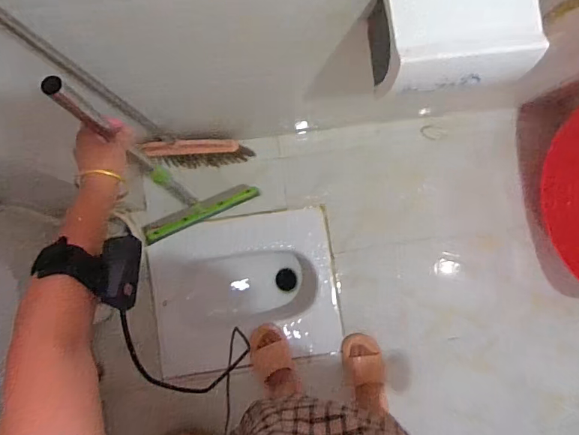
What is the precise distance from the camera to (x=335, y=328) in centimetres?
120.8

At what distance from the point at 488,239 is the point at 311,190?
0.568 metres

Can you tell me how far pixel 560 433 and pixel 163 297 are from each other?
1.182 m

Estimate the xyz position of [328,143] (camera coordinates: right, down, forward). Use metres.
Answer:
(0.108, -0.207, 1.203)

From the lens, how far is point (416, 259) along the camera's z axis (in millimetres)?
1307

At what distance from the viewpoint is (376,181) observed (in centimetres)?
127.2

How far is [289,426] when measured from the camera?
2.383 feet

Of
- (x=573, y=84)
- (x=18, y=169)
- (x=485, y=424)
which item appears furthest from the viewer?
(x=485, y=424)

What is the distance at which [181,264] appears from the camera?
123.2 cm

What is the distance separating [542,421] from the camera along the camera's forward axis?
48.04 inches

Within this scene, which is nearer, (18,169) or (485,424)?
(18,169)

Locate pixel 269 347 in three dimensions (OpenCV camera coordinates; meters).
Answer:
(-0.053, 0.350, 1.156)

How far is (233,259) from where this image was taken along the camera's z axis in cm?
131.8

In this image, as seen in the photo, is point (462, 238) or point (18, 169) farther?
point (462, 238)

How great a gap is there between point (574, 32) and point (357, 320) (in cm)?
93.4

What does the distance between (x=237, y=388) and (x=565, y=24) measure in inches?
48.66

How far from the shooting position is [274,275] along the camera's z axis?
54.41 inches

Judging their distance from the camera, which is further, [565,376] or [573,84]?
[565,376]

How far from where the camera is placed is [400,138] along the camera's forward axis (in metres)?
1.264

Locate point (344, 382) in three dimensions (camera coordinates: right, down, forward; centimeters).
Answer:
(14.7, 44.0, 114.9)

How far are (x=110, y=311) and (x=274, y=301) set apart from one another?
1.613ft

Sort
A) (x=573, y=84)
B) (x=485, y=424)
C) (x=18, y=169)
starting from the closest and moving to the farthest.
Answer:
(x=18, y=169) → (x=573, y=84) → (x=485, y=424)

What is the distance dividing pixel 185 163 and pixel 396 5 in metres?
0.742
